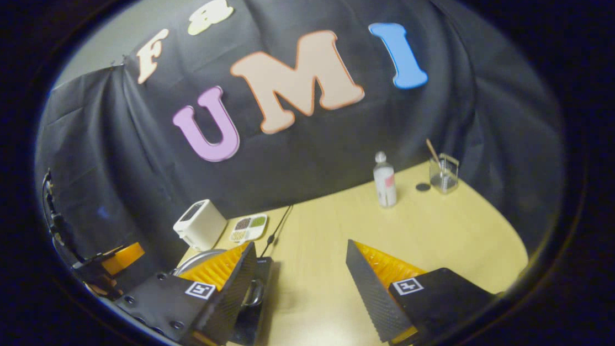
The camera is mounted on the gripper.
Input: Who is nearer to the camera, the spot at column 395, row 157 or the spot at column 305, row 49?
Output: The spot at column 305, row 49
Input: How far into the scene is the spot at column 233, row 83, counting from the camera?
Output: 48.6 centimetres
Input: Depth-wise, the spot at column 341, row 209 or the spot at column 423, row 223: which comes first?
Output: The spot at column 423, row 223
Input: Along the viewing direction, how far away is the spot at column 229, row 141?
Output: 59.9 centimetres
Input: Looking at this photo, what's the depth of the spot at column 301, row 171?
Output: 67.5 centimetres
